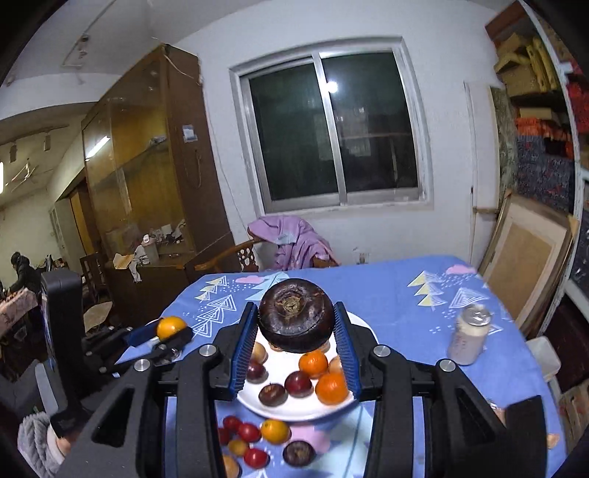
less depth (the dark wrinkled fruit near [272, 395] vs the dark brown round fruit near [295, 319]) - The dark brown round fruit.
the dark brown round fruit near [295, 319] physical width - 4.0 centimetres.
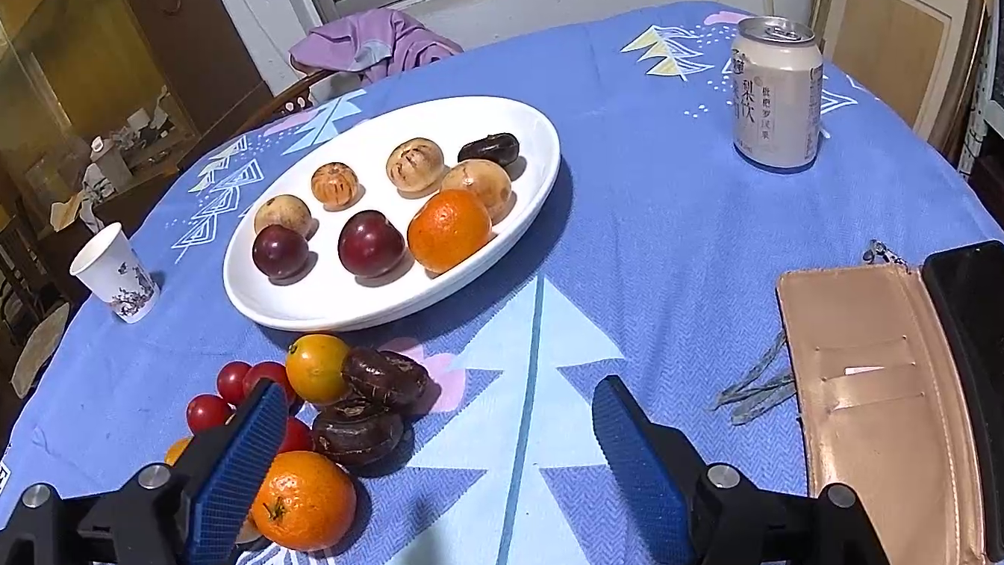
less depth (the dark fruit near [370, 241] vs the purple garment) - The dark fruit.
the dark fruit near [370, 241] physical width - 3.8 centimetres.
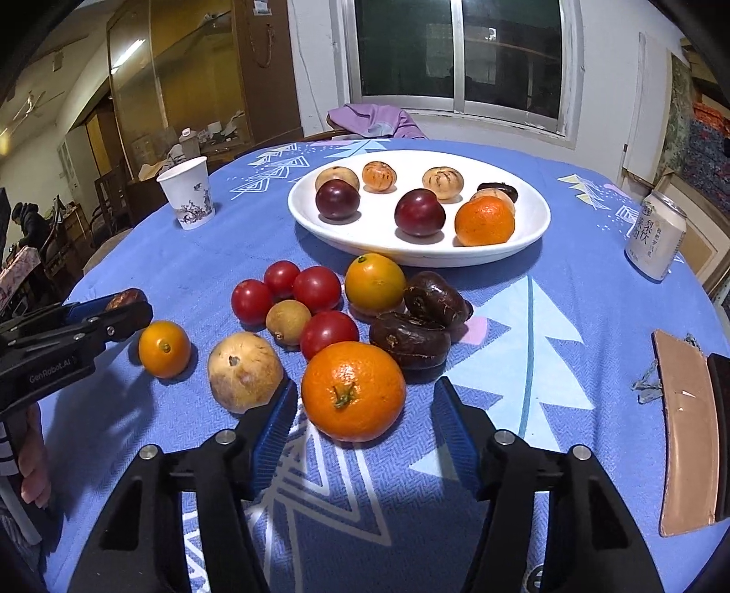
less depth (the dark fruit near [419, 213] vs the purple garment) - The dark fruit.
